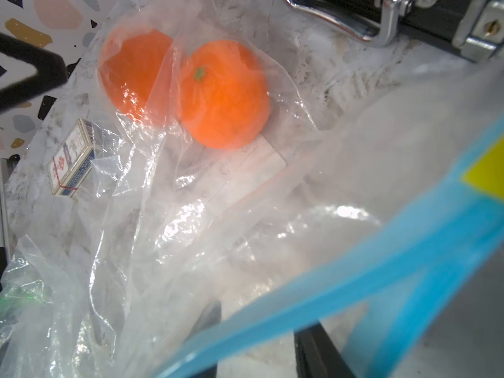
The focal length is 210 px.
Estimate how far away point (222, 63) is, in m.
0.150
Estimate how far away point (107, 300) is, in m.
0.221
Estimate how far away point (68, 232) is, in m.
0.281
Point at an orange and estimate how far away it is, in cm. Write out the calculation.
Location: (225, 99)
Endpoints: (179, 94), (268, 94)
Apparent size = 268 - 179 = 89 px
Physical size ≈ 7.0 cm
Distance from the camera = focal length × physical size / apparent size = 210 × 7.0 / 89 = 16.5 cm
